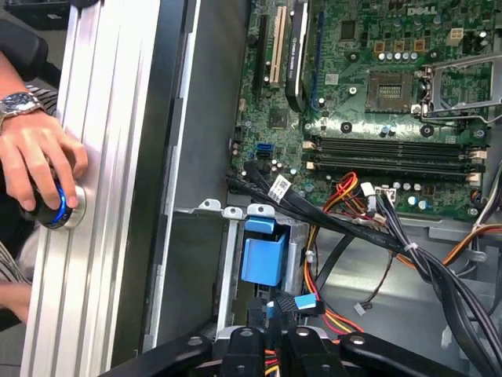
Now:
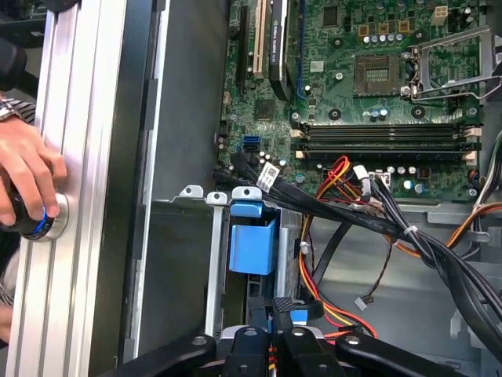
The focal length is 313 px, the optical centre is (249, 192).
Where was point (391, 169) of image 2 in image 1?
[397, 184]
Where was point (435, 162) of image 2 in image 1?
[440, 181]
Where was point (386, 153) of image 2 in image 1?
[393, 170]
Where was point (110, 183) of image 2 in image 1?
[135, 194]
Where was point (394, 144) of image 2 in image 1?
[402, 160]
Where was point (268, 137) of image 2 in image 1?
[281, 146]
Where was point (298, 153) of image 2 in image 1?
[309, 164]
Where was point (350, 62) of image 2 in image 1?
[364, 77]
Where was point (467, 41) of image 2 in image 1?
[480, 64]
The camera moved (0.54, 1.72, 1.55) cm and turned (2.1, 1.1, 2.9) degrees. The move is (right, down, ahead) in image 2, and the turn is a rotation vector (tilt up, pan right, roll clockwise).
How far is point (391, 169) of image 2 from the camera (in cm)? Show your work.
In image 1: (397, 184)
Lens distortion: small
Corrected for the turn = (397, 184) rotated by (-2.1, -1.1, -2.9) degrees = (389, 188)
Disparity in y = 188 − 169 = 19 px
Pixels from centre = 188 − 192 = -4 px
Depth = (focal length × move down − pixels from centre × move ahead) / disparity = (313 × 1.72 − (-4) × 1.55) / 19 = (538.36 − (-6.2)) / 19 = 544.56 / 19 = 28.7 cm
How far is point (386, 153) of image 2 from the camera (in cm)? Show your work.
In image 1: (393, 170)
Lens distortion: small
Corrected for the turn = (393, 170) rotated by (-2.1, -1.1, -2.9) degrees = (384, 175)
Disparity in y = 175 − 153 = 22 px
Pixels from centre = 175 − 192 = -17 px
Depth = (focal length × move down − pixels from centre × move ahead) / disparity = (313 × 1.72 − (-17) × 1.55) / 22 = (538.36 − (-26.35)) / 22 = 564.71 / 22 = 25.7 cm
